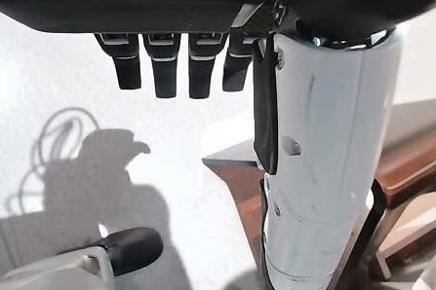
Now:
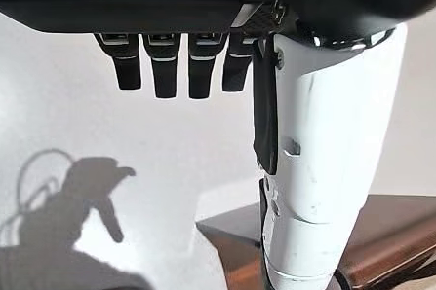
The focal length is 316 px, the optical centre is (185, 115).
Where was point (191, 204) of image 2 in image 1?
[196, 141]
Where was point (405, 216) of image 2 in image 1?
[432, 113]
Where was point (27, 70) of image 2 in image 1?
out of view
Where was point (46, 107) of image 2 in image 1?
[25, 52]
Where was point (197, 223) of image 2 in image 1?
[203, 159]
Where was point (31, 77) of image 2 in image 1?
[3, 21]
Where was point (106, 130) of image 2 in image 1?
[95, 72]
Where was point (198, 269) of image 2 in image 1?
[209, 203]
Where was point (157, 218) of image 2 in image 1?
[161, 157]
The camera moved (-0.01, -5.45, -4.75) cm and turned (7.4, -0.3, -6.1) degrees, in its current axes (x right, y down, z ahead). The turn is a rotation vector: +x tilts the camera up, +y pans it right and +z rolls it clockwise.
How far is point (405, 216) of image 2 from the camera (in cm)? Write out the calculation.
Same point in image 1: (432, 113)
Lens distortion: small
With the camera's turn undone = (432, 113) rotated by (-7.4, 0.3, 6.1) degrees = (435, 181)
Parallax in y = 181 - 216 = -35 px
Pixels from centre = 181 - 115 = 66 px
Depth = (focal length * move down - pixels from centre * move ahead) / parallax = (316 * (-5.45) - 66 * (-4.75)) / (-35) = (-1722.2 - (-313.5)) / (-35) = -1408.7 / (-35) = 40.2 cm
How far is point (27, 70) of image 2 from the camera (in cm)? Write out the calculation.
Same point in image 1: out of view, so can't triangulate
Estimated depth ~ 66.8 cm
